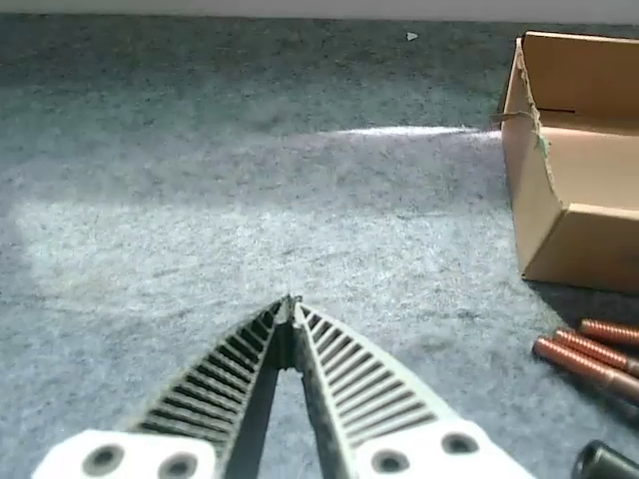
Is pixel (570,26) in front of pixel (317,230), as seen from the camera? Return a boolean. false
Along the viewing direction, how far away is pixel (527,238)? 22cm
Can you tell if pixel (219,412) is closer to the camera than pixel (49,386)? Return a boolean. true
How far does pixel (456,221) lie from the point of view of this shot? 24cm
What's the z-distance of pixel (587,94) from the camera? 29cm
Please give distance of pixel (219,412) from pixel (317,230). 16cm
